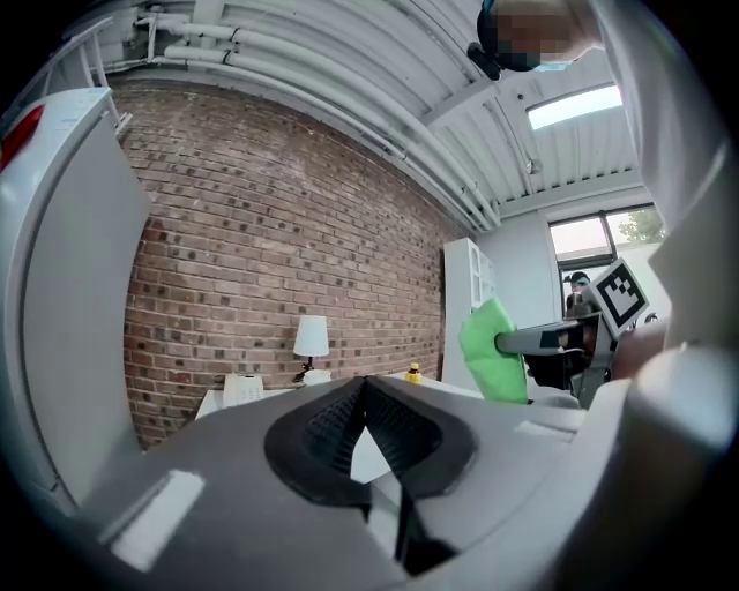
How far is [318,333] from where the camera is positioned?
28.36 inches

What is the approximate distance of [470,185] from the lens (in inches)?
61.65

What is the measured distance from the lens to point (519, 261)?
2.083 m

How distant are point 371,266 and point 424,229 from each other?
2.799 feet

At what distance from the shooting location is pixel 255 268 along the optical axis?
0.735 metres

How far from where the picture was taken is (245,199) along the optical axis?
0.706 metres

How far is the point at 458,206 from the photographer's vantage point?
1.958m

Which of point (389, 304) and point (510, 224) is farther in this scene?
point (510, 224)

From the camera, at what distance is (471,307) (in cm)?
142.5

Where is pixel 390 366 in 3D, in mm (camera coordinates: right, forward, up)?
(184, 1198, -541)

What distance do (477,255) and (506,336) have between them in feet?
6.021

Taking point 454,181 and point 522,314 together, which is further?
point 522,314

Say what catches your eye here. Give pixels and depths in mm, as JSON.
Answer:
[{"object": "bottle", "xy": [415, 373], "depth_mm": 650}]

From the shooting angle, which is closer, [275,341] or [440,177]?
[275,341]

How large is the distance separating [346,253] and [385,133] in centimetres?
114.1

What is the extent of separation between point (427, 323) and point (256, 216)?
4.943 feet

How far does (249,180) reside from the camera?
716 mm

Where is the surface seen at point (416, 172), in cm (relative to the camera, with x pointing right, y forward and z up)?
(53.5, 158.8, 126.5)
